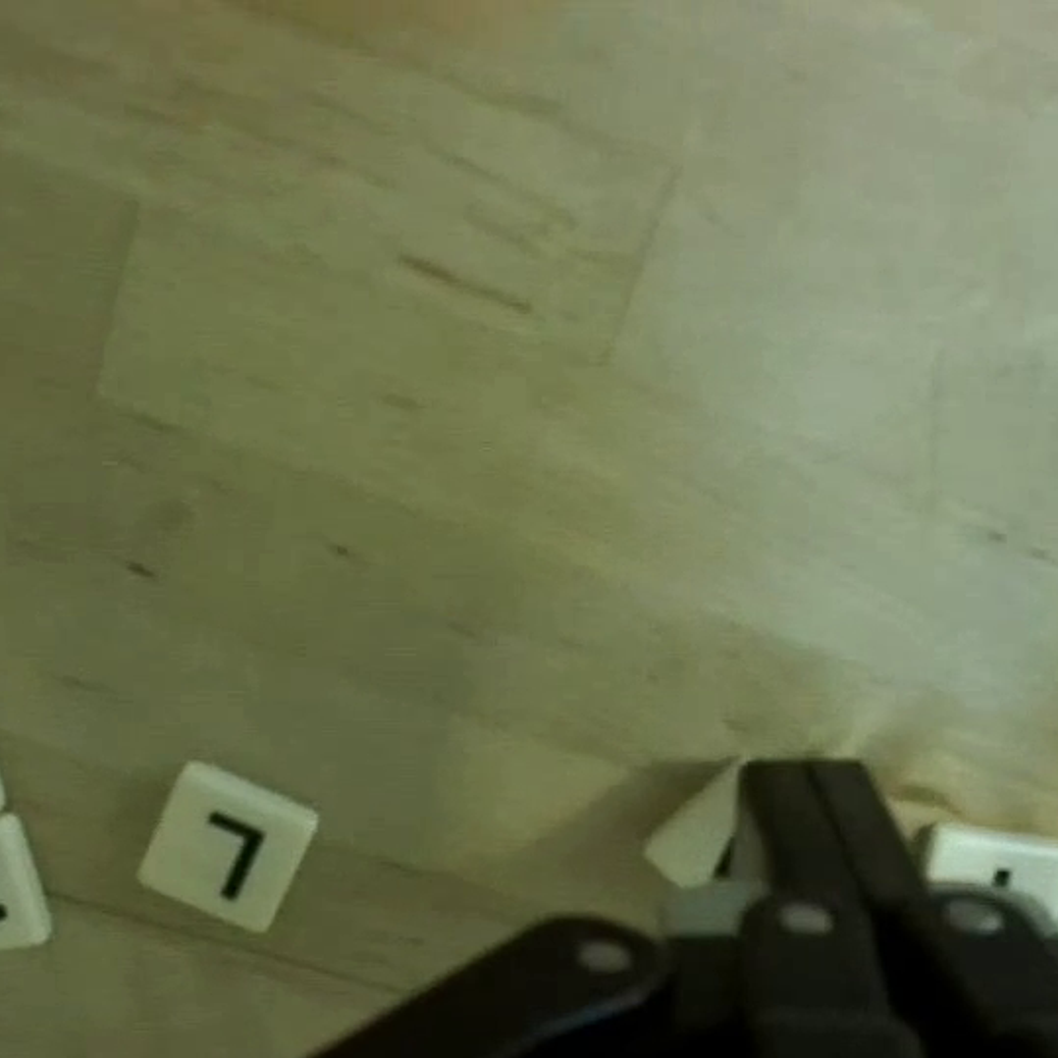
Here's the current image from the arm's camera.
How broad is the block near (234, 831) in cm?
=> 1.8 centimetres.
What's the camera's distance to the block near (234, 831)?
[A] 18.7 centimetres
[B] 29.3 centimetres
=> A
